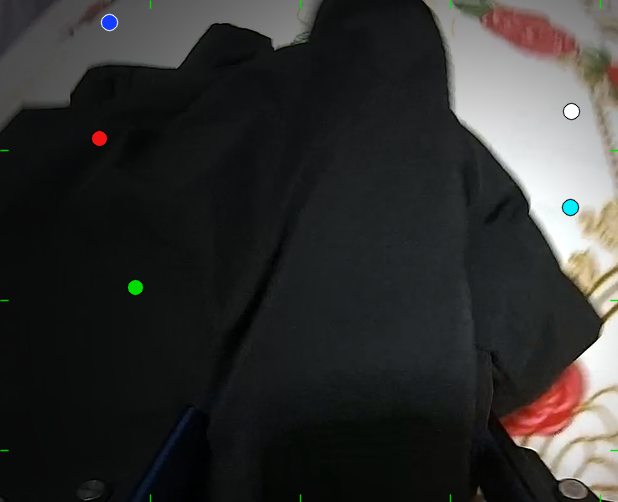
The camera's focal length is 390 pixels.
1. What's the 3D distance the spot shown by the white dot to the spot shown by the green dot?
294 millimeters
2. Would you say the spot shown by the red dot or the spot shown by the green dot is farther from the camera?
the spot shown by the red dot
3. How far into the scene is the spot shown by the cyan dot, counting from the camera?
188 millimeters
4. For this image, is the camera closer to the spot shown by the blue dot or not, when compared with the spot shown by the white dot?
no
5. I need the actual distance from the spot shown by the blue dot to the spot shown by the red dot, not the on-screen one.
590 millimeters
